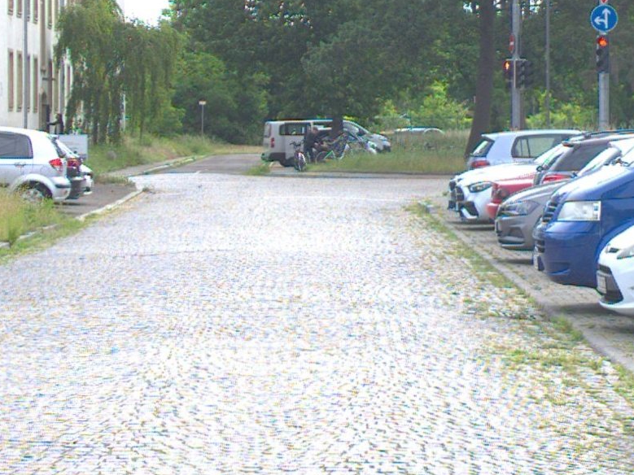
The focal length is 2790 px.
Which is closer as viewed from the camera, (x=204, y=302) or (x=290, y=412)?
(x=290, y=412)

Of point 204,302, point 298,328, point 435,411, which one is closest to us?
point 435,411

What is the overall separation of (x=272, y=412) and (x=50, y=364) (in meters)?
3.65

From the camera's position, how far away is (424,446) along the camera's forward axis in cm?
1331

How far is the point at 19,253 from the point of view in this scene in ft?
109

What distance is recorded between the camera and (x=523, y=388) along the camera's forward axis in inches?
657

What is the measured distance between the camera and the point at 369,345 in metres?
20.1

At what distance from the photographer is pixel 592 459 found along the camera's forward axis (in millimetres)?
13188

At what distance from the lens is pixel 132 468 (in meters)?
12.5

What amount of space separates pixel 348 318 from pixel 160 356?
13.3 ft

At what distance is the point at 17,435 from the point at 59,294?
1159 centimetres

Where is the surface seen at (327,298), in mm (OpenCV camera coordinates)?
(94, 539, 24907)

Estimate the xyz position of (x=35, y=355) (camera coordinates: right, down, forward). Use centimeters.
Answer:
(-190, 79, 1885)

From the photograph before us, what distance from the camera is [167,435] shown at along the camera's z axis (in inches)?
540

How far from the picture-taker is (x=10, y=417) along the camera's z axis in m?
14.6

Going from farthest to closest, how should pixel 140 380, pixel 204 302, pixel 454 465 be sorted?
pixel 204 302 > pixel 140 380 > pixel 454 465

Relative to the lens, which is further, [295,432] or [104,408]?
[104,408]

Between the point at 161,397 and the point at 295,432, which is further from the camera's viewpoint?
the point at 161,397

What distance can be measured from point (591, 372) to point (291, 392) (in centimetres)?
336

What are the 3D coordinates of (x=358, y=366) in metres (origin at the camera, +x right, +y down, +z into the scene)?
(0.27, 0.83, 17.95)

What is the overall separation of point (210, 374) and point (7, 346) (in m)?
3.04

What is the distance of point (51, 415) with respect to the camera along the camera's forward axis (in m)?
14.6

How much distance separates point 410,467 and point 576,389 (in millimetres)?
4741
